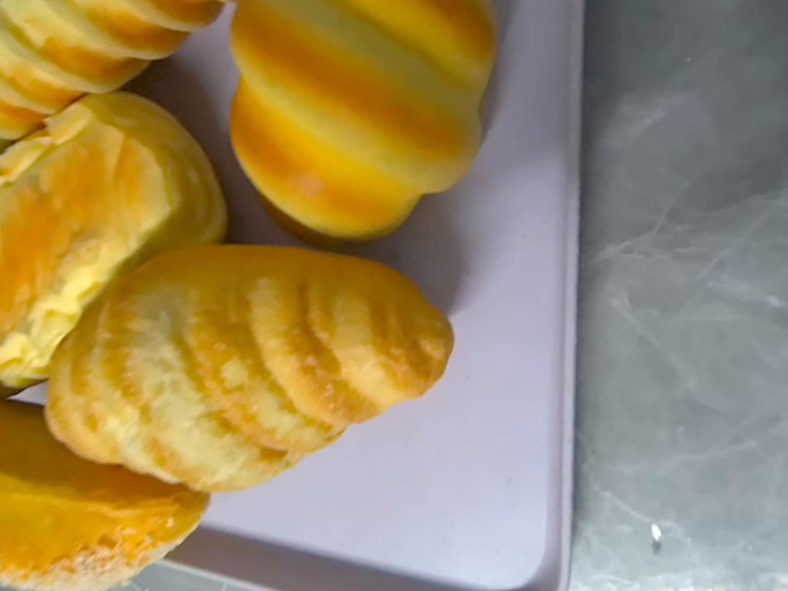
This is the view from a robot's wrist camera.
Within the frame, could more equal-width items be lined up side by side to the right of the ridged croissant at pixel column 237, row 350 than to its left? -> yes
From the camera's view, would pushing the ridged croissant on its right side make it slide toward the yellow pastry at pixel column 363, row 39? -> no
